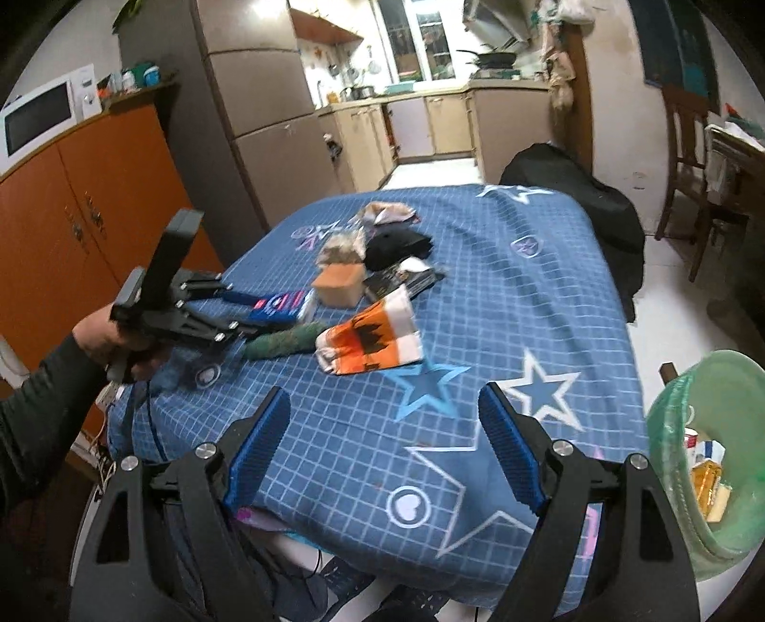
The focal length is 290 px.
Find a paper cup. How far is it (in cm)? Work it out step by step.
Pixel: (373, 335)
Edges: (316, 348), (414, 323)
Span in pixels = sqrt((414 - 316)^2 + (348 - 323)^2) = 101 px
True span: about 8.8 cm
Depth = focal length * true span / span in pixels = 290 * 8.8 / 101 = 25.3 cm
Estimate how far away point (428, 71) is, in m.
2.497
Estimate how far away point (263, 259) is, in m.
0.470
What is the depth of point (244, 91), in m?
0.697
